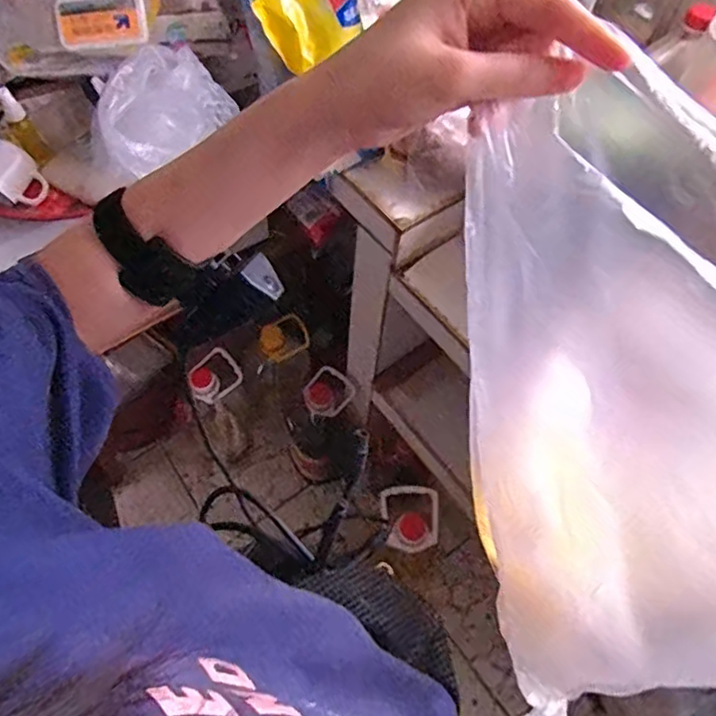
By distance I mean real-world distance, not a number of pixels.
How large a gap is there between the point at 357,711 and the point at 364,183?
2.054ft

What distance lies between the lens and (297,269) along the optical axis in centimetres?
111.3

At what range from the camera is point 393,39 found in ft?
0.846

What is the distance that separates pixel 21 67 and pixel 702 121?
66.6 cm

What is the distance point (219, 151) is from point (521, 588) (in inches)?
13.27

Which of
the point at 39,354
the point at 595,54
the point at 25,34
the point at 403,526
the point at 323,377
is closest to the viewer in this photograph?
the point at 595,54

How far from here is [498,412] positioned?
41.1 cm

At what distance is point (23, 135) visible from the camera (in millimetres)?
669

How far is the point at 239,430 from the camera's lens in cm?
119.7

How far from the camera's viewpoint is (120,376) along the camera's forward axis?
43.38 inches

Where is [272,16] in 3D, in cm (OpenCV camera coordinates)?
(-9.5, -37.5, 62.6)

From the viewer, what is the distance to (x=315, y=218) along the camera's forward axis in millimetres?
1011

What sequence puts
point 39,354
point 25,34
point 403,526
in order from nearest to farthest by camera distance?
point 39,354 < point 25,34 < point 403,526

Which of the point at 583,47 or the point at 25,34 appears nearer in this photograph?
the point at 583,47

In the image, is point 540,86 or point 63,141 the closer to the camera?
point 540,86

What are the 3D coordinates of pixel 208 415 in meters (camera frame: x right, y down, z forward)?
(-0.291, 0.107, 1.145)

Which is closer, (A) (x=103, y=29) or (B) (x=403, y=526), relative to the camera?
(A) (x=103, y=29)

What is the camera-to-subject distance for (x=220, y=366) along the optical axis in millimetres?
1117

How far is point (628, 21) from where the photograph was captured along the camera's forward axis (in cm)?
79.6

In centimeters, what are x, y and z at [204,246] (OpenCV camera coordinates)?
(-8.7, -6.2, 32.6)

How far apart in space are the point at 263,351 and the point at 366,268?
0.993ft

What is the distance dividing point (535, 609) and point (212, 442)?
86.3 cm

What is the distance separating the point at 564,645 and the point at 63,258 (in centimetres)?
46.0
